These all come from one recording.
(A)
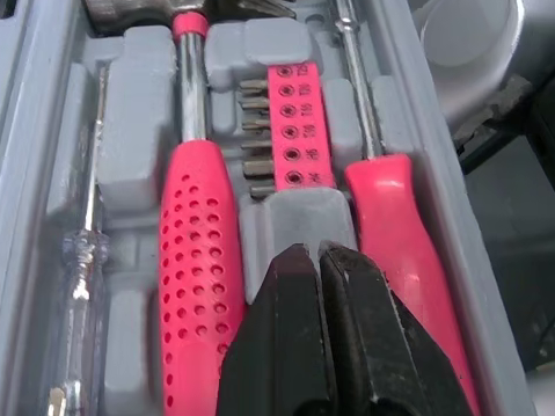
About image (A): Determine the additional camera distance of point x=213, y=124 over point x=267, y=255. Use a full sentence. Depth-wise, point x=213, y=124 exceeds point x=267, y=255 by 3 centimetres.
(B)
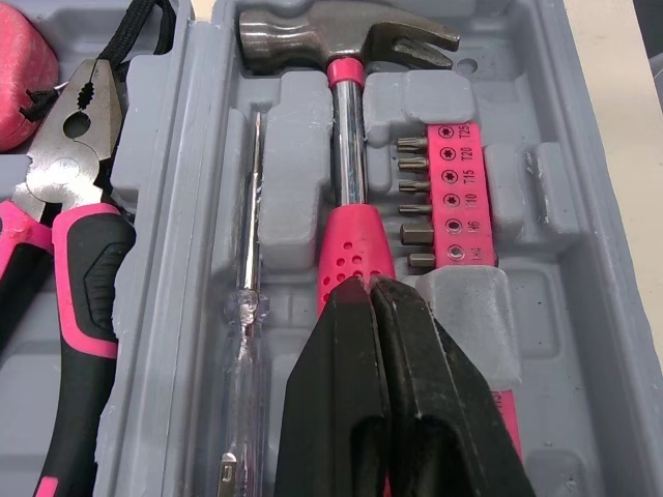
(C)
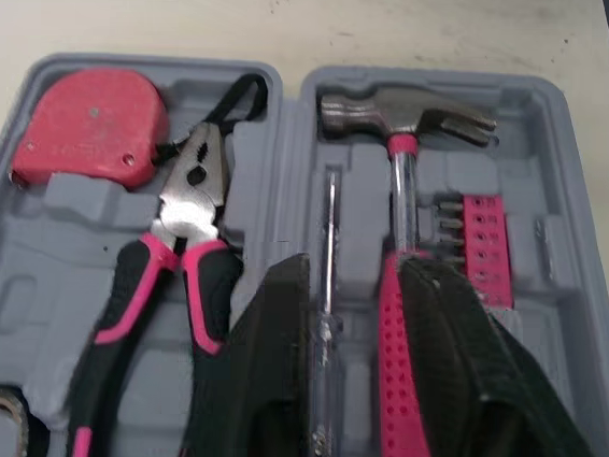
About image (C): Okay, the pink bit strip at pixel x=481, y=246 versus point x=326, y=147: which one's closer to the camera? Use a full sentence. Between the pink bit strip at pixel x=481, y=246 and point x=326, y=147, the one that comes first in depth is the pink bit strip at pixel x=481, y=246.
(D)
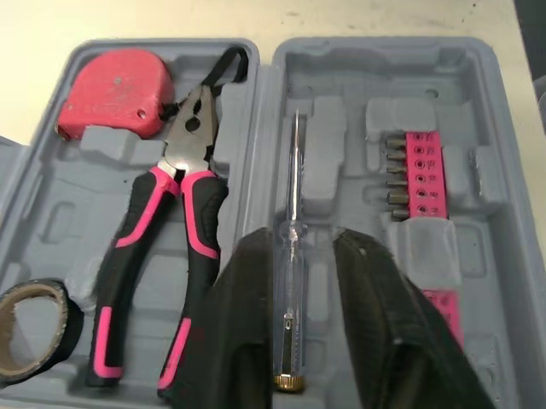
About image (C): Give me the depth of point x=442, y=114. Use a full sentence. Looking through the camera, point x=442, y=114 is about 18 centimetres away.
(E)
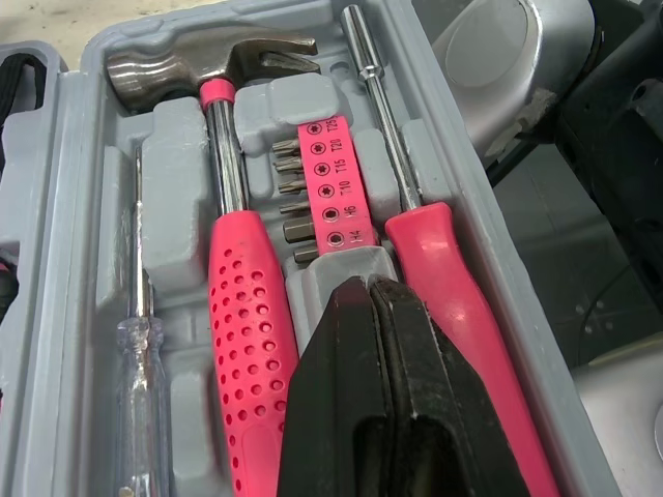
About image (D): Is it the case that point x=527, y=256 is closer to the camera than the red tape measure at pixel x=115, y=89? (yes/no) Yes
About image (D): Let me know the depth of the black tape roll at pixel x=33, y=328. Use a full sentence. In camera coordinates, the black tape roll at pixel x=33, y=328 has a depth of 15 centimetres.
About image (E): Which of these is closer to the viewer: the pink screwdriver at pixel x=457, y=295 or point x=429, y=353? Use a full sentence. Between the pink screwdriver at pixel x=457, y=295 and point x=429, y=353, the one more in the foreground is point x=429, y=353.
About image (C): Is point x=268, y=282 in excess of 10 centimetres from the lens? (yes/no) No
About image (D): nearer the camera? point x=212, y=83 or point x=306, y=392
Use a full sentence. Comparing point x=212, y=83 with point x=306, y=392, the nearer to the camera is point x=306, y=392.
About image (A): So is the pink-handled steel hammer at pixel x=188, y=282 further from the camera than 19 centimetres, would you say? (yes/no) No
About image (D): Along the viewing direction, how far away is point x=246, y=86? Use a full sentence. Relative to the camera, point x=246, y=86 sits at a depth of 18 centimetres.
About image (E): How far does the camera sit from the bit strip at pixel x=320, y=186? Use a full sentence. From the lens, the bit strip at pixel x=320, y=186 is about 12 centimetres away.
